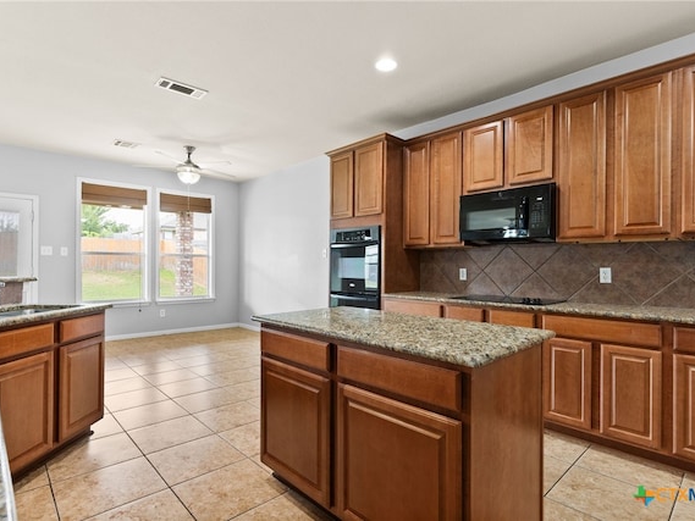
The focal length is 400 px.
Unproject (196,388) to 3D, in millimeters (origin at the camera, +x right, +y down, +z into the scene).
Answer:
(-1440, 1219, 3756)

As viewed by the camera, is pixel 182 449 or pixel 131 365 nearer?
pixel 182 449

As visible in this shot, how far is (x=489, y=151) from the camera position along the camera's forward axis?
3371mm

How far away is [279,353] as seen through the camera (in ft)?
6.78

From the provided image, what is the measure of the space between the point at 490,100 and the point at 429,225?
1239 millimetres

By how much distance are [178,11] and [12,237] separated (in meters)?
4.32

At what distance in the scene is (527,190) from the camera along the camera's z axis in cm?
310

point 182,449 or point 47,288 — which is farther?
point 47,288

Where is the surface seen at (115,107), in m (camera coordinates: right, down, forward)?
(-2.20, -1.45, 3.75)

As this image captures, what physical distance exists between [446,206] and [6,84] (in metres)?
3.88

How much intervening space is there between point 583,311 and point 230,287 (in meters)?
5.83

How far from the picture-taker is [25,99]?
3.55m

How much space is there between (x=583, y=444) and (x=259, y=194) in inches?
221

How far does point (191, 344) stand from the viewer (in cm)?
564

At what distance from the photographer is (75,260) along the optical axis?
547 centimetres

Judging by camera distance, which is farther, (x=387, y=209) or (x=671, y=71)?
(x=387, y=209)

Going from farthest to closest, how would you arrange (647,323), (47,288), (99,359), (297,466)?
(47,288) > (99,359) > (647,323) > (297,466)

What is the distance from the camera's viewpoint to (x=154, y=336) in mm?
6152

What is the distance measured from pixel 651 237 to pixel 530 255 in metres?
0.95

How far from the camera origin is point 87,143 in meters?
4.85

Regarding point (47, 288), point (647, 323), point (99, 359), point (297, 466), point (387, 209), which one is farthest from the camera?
point (47, 288)

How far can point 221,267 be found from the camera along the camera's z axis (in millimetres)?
7004

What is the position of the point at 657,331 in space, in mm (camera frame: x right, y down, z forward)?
(1815, 414, 2315)
